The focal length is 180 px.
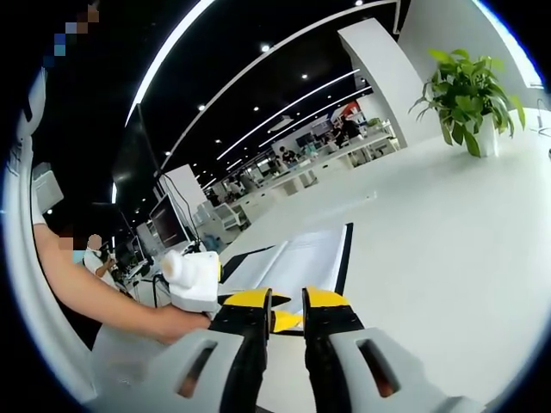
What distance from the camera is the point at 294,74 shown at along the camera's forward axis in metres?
3.395

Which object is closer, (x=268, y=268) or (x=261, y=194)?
(x=268, y=268)

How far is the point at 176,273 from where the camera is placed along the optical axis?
166 mm

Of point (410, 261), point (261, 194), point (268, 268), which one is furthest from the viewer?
point (261, 194)

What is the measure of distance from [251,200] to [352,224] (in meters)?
2.844

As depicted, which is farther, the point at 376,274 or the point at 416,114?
the point at 416,114

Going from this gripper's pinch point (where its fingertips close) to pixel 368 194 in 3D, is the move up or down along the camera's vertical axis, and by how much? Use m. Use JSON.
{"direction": "up", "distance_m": 0.114}

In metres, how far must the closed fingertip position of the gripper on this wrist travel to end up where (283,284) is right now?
0.232

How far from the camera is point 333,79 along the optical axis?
4.088 m

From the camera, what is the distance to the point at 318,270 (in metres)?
0.333

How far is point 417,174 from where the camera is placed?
486mm

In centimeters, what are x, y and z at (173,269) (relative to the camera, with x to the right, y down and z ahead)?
(-12.1, 6.6, 16.7)

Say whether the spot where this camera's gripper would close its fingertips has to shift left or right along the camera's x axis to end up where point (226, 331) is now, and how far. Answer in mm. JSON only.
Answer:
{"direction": "left", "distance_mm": 26}

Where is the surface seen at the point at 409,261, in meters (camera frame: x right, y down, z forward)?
(0.199, 0.080, 0.230)

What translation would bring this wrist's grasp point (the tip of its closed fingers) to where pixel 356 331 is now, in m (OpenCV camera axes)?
(0.026, -0.013, -0.068)

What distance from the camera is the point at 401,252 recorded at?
0.258 metres

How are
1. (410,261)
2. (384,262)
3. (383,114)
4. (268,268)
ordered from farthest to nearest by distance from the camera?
1. (383,114)
2. (268,268)
3. (384,262)
4. (410,261)

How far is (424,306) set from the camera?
14.7 cm

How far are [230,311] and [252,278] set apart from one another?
0.394 meters

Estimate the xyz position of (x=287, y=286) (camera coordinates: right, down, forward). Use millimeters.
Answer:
(7, 147, 327)

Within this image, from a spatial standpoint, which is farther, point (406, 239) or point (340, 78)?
point (340, 78)

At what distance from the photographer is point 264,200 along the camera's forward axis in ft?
9.941

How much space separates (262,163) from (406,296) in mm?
5537

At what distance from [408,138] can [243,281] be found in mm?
2786

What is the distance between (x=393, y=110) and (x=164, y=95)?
11.411 feet

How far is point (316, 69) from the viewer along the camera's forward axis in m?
3.444

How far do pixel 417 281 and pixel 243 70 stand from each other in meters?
3.323
